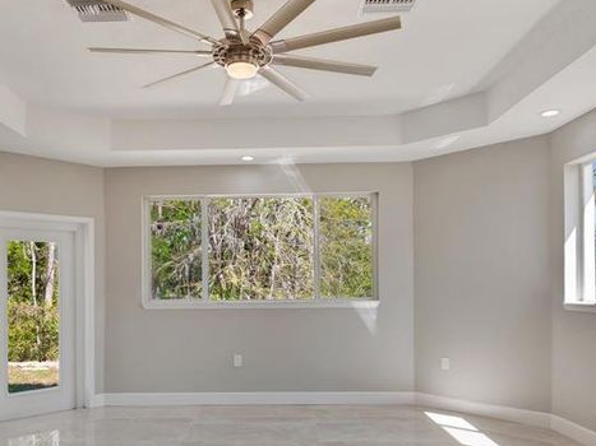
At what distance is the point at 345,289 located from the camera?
5804 millimetres

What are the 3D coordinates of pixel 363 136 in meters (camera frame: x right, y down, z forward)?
(0.58, -0.78, 5.28)

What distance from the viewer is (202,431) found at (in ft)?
14.6

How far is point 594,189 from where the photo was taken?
4.59 meters

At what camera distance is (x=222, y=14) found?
2.55m

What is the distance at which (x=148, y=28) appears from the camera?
3331 mm

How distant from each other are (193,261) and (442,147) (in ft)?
9.03

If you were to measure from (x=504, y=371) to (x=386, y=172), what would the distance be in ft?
7.49

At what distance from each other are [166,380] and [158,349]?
0.34m

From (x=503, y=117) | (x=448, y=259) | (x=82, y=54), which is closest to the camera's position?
(x=82, y=54)

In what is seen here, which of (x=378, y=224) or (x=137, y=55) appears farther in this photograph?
(x=378, y=224)

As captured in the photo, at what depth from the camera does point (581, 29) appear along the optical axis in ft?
11.0

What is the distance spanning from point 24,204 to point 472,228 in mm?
4283

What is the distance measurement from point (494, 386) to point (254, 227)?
2.84m

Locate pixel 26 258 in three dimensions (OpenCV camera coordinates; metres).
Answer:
(-2.67, 0.35, 5.09)

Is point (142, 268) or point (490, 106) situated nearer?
point (490, 106)

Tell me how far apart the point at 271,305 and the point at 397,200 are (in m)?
1.71

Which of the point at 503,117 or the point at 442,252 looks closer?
the point at 503,117

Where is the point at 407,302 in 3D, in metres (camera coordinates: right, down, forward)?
(1.12, 0.85, 5.72)

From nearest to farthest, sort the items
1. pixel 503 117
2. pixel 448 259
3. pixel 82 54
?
1. pixel 82 54
2. pixel 503 117
3. pixel 448 259

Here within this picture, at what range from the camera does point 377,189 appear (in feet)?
19.3

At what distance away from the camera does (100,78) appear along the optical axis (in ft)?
13.5

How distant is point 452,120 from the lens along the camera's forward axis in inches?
194
